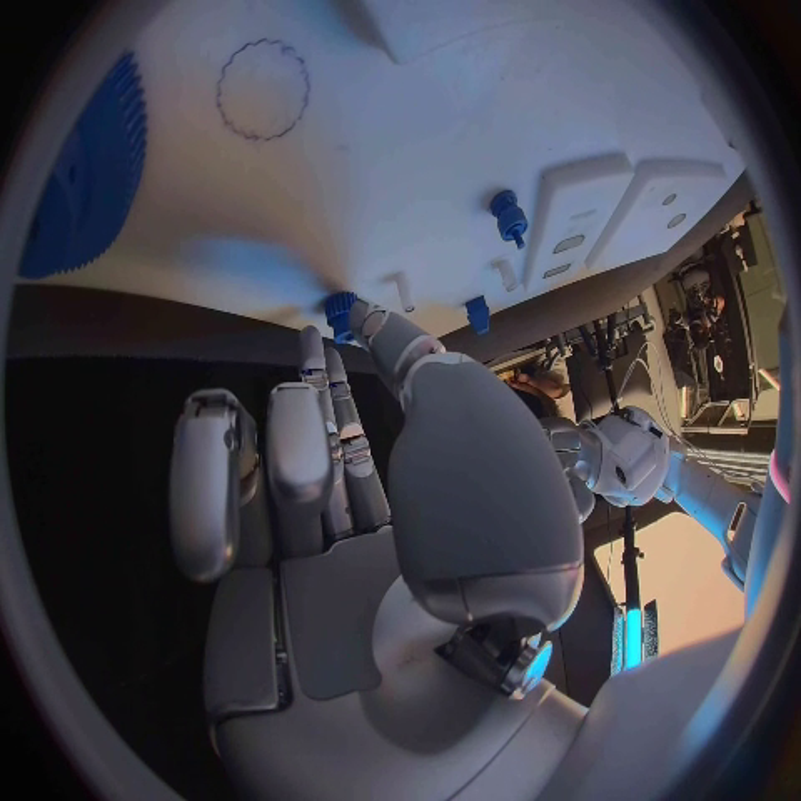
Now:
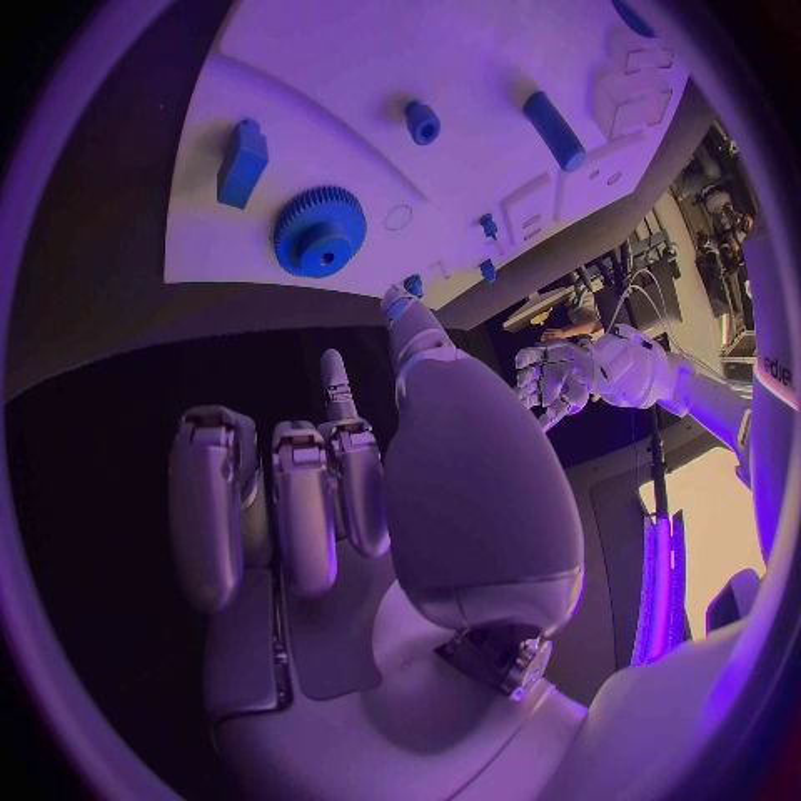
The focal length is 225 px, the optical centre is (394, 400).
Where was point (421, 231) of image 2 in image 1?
[354, 173]
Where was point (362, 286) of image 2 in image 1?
[238, 297]
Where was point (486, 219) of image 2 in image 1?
[507, 203]
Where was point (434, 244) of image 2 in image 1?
[391, 229]
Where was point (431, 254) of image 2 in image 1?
[383, 254]
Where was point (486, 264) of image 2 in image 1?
[476, 303]
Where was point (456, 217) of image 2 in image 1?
[447, 168]
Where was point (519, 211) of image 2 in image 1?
[567, 211]
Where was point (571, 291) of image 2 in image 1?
[542, 353]
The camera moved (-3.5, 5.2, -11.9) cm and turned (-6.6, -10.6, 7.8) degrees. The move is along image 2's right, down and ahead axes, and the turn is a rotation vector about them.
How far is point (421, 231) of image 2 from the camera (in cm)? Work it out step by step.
Match in image 1: (354, 173)
Lens distortion: too large to triangulate
Depth: about 17.4 cm
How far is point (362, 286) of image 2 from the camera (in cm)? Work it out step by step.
Match in image 1: (238, 297)
Lens distortion: too large to triangulate
Depth: about 22.4 cm
